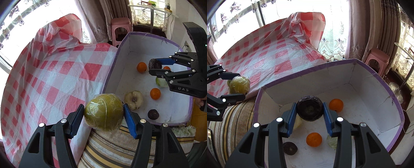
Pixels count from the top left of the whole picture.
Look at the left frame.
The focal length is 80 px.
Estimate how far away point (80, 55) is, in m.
0.27
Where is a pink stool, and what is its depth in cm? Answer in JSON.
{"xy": [120, 24], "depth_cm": 80.9}
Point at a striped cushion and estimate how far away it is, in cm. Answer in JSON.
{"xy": [116, 148], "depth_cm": 12.2}
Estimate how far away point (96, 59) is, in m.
0.24
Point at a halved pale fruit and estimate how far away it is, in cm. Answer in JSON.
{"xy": [133, 99], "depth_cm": 23.6}
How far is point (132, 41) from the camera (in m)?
0.30
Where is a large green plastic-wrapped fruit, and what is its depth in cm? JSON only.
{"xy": [104, 113], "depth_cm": 9.5}
